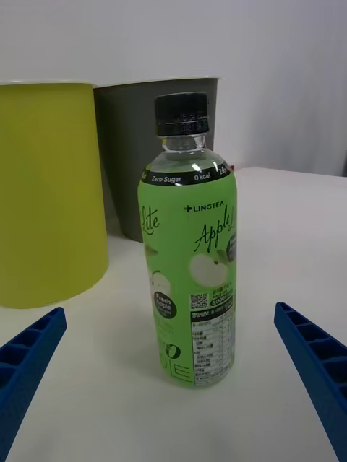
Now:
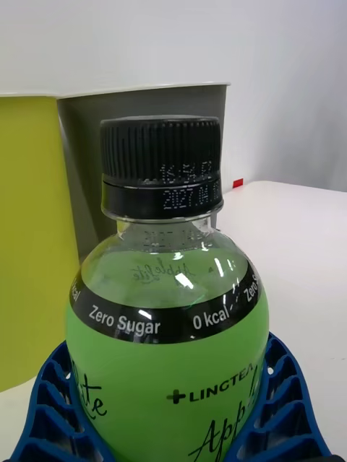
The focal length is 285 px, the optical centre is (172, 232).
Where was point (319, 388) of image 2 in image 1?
[285, 292]
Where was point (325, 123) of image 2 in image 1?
[308, 118]
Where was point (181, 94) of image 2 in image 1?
[185, 84]
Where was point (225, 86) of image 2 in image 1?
[216, 79]
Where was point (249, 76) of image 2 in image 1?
[239, 75]
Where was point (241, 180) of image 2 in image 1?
[233, 166]
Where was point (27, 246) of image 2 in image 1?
[78, 189]
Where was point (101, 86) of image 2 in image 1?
[117, 81]
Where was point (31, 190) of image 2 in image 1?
[82, 148]
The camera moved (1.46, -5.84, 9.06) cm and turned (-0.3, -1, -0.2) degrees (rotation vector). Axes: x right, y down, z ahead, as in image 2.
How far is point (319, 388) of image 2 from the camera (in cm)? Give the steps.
Same point in image 1: (285, 292)
Lens distortion: small
Corrected for the turn = (285, 292) rotated by (0.3, 1, 0.2) degrees = (290, 291)
Shift in y = 291 - 388 = -97 px
Pixels from centre = 291 - 232 = 59 px
Depth = (focal length * move down - pixels from centre * move ahead) / shift = (285 * (-5.84) - 59 * 9.06) / (-97) = (-1664.4 - 534.54) / (-97) = -2198.94 / (-97) = 22.7 cm
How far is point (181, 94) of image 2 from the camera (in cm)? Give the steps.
Same point in image 1: (185, 84)
Lens distortion: small
Corrected for the turn = (185, 84) rotated by (0.3, 1, 0.2) degrees = (191, 82)
Shift in y = 82 - 94 = -12 px
Pixels from centre = 82 - 232 = -150 px
Depth = (focal length * move down - pixels from centre * move ahead) / shift = (285 * (-5.84) - (-150) * 9.06) / (-12) = (-1664.4 - (-1359)) / (-12) = -305.4 / (-12) = 25.4 cm
